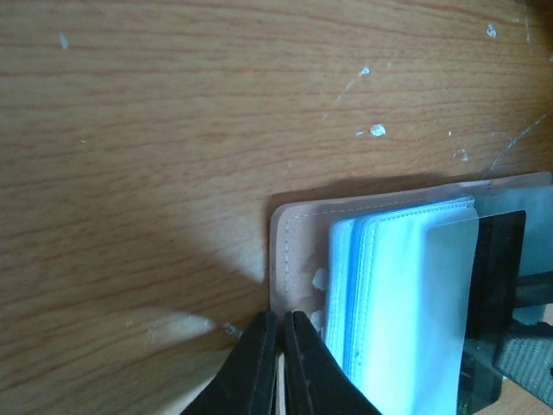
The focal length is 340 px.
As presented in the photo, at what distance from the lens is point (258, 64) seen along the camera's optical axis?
8.2 cm

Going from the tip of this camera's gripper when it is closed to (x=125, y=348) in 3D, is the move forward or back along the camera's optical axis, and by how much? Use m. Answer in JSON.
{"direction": "back", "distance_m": 0.017}

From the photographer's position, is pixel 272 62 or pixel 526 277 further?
pixel 526 277

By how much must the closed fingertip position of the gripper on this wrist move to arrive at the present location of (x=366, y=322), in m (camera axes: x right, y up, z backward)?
(0.027, 0.000, -0.008)

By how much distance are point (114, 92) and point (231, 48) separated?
0.03 metres

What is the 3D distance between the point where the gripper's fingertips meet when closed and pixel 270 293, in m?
0.01

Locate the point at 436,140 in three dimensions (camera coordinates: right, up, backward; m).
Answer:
(0.059, 0.025, -0.121)

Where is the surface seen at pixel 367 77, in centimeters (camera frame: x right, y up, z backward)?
(2.8, 3.9, -10.0)

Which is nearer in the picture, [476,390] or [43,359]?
[43,359]

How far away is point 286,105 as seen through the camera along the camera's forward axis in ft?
0.29

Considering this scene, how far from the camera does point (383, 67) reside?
0.335 feet

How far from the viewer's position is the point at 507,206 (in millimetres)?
127

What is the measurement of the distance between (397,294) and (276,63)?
0.08 meters

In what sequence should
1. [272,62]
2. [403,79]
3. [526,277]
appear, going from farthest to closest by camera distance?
[526,277]
[403,79]
[272,62]

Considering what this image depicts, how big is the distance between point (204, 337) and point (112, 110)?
0.193 ft

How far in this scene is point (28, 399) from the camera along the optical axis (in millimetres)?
69

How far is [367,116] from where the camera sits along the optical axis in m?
0.10

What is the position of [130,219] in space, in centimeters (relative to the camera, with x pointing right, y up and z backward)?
(-3.1, -0.2, -7.3)

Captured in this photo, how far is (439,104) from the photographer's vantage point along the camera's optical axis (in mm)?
118

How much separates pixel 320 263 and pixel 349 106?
0.05 meters

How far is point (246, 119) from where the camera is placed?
0.08 meters

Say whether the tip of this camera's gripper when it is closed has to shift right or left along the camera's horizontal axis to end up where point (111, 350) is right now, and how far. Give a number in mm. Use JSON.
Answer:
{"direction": "left", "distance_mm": 38}

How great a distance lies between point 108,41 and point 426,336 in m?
0.13

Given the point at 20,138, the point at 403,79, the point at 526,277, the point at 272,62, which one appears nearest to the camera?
the point at 20,138

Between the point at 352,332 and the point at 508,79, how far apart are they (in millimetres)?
122

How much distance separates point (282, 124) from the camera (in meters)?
0.09
